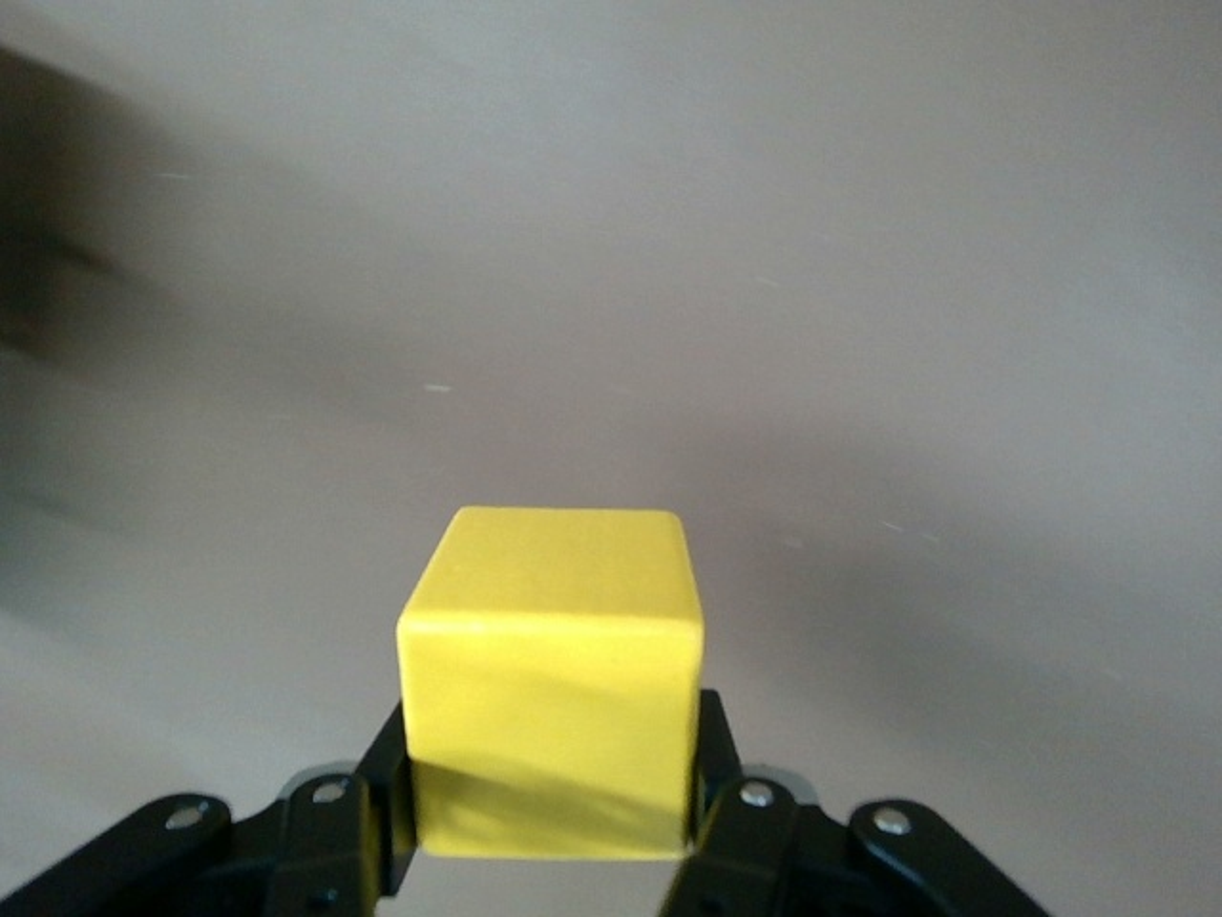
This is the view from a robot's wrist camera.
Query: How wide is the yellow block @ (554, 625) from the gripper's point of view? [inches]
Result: 2
